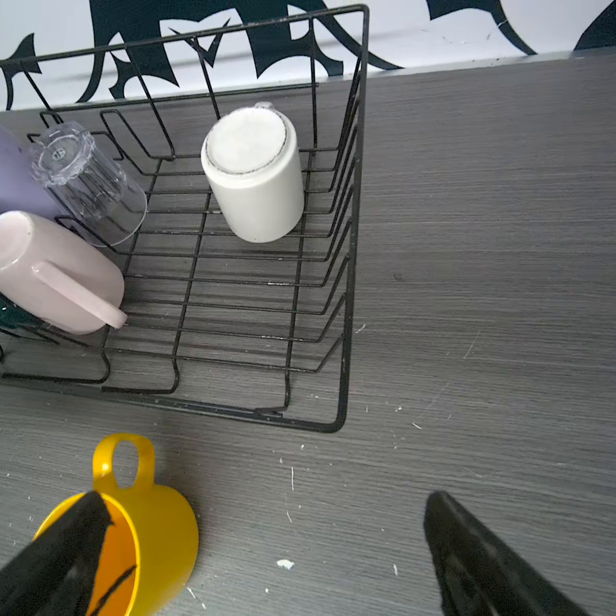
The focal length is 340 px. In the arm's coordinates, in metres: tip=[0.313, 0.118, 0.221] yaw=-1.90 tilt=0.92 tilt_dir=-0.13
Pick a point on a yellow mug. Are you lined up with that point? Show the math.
Yellow mug: at (153, 535)
Going straight down, the gripper lands at: (328, 487)
Gap right in the picture ≈ -0.108 m
Gap up in the picture ≈ -0.024 m
Picture right, in the arm's axes = (cos(yaw), sin(yaw)) = (cos(-1.90), sin(-1.90)) = (-0.323, -0.946)
Picture up, in the arm's axes = (-sin(yaw), cos(yaw)) = (0.946, -0.323)
Move = gap right × picture right + gap up × picture up = -0.108 × (-0.323, -0.946) + (-0.024) × (0.946, -0.323) = (0.012, 0.110) m
Target = tip + move = (0.313, 0.118) + (0.012, 0.110) = (0.325, 0.228) m
Distance to move = √(0.012² + 0.110²) = 0.111 m
Lined up (within 0.02 m)? 0.111 ≥ 0.02, so no
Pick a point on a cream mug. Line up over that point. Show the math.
Cream mug: at (47, 270)
Going straight down, the gripper lands at: (328, 487)
Gap right in the picture ≈ -0.196 m
Gap up in the picture ≈ 0.147 m
Picture right, in the arm's axes = (cos(yaw), sin(yaw)) = (cos(-1.90), sin(-1.90)) = (-0.323, -0.946)
Picture up, in the arm's axes = (-sin(yaw), cos(yaw)) = (0.946, -0.323)
Move = gap right × picture right + gap up × picture up = -0.196 × (-0.323, -0.946) + 0.147 × (0.946, -0.323) = (0.202, 0.138) m
Target = tip + move = (0.313, 0.118) + (0.202, 0.138) = (0.515, 0.256) m
Distance to move = √(0.202² + 0.138²) = 0.245 m
Already lined up (within 0.02 m)? 0.245 ≥ 0.02, so no
